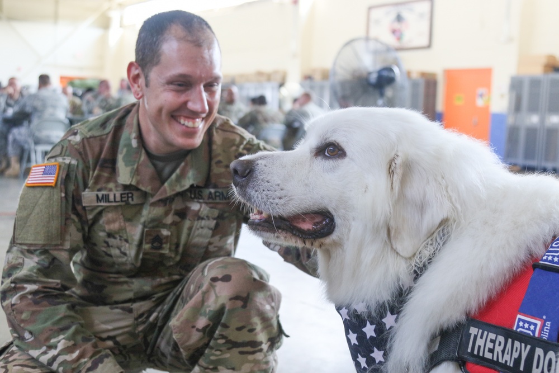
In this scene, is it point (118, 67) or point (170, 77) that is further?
point (118, 67)

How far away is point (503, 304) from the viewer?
1268mm

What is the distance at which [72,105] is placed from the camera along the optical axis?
1102cm

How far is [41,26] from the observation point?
20828 mm

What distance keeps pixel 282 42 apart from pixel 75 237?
14.7m

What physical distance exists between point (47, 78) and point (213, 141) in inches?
321

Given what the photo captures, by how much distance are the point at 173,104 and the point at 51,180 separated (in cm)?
50

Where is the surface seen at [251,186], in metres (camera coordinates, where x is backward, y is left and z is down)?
(-1.63, 0.09, 0.00)

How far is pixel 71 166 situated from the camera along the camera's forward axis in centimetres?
187

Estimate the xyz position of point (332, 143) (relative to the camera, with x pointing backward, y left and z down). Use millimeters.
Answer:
(-1606, -165, -133)

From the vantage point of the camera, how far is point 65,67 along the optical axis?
2158 cm

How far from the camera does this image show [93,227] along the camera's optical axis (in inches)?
76.5

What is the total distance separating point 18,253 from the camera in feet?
5.74

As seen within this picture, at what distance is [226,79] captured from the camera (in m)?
17.5

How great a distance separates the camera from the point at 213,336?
1.75 metres

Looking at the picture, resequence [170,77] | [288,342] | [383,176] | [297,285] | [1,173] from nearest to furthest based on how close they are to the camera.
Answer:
[383,176] → [170,77] → [288,342] → [297,285] → [1,173]

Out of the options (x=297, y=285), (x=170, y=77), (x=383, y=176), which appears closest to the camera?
(x=383, y=176)

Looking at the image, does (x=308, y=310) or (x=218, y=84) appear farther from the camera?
(x=308, y=310)

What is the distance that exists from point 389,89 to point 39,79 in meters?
6.08

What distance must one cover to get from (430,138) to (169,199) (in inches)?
39.5

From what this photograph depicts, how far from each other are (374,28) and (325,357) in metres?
12.2

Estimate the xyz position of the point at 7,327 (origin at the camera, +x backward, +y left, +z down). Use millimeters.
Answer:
(-2559, 1343, 698)
